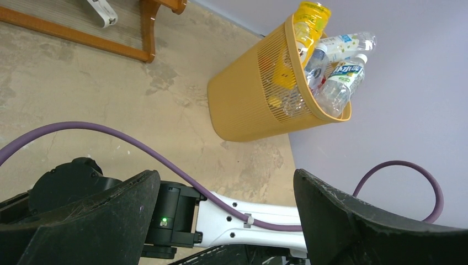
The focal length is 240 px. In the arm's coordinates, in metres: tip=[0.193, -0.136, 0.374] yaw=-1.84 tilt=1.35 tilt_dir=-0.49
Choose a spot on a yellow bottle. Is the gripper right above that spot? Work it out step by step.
Yellow bottle: at (312, 14)
Going straight down, the gripper lands at: (74, 212)
Error right in the picture ≈ 0.235 m
Error up in the picture ≈ 0.362 m
Picture right, in the arm's axes = (cos(yaw), sin(yaw)) = (cos(-1.84), sin(-1.84)) = (-0.266, -0.964)
Picture up, in the arm's axes = (-sin(yaw), cos(yaw)) = (0.964, -0.266)
Move = error right × picture right + error up × picture up = 0.235 × (-0.266, -0.964) + 0.362 × (0.964, -0.266) = (0.286, -0.323) m
Goal = tip + move = (0.193, -0.136) + (0.286, -0.323) = (0.479, -0.459) m
Distance to move = √(0.286² + (-0.323)²) = 0.431 m
Lined up (within 0.02 m)? 0.431 ≥ 0.02, so no
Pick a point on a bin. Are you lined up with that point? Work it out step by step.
Bin: at (250, 118)
Going straight down, the gripper lands at: (74, 212)
Error right in the picture ≈ 0.281 m
Error up in the picture ≈ 0.227 m
Picture right, in the arm's axes = (cos(yaw), sin(yaw)) = (cos(-1.84), sin(-1.84)) = (-0.266, -0.964)
Picture up, in the arm's axes = (-sin(yaw), cos(yaw)) = (0.964, -0.266)
Move = error right × picture right + error up × picture up = 0.281 × (-0.266, -0.964) + 0.227 × (0.964, -0.266) = (0.144, -0.331) m
Goal = tip + move = (0.193, -0.136) + (0.144, -0.331) = (0.337, -0.467) m
Distance to move = √(0.144² + (-0.331)²) = 0.361 m
Lined up (within 0.02 m)? 0.361 ≥ 0.02, so no
